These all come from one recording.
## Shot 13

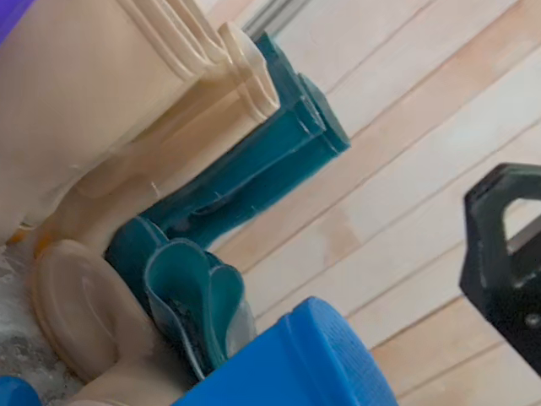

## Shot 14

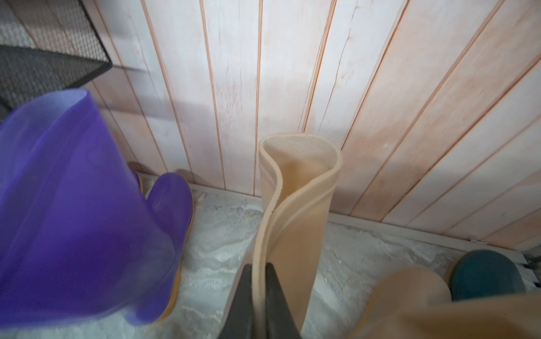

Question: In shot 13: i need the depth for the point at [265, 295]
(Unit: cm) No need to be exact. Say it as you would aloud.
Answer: ninety-two centimetres

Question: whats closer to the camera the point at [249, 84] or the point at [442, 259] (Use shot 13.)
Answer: the point at [249, 84]

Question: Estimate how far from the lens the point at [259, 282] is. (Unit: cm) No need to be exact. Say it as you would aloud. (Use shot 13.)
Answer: ninety-three centimetres

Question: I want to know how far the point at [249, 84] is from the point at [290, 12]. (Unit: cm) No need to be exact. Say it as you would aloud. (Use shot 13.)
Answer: forty-six centimetres

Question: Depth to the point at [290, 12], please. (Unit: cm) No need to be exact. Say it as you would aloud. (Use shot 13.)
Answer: ninety-three centimetres

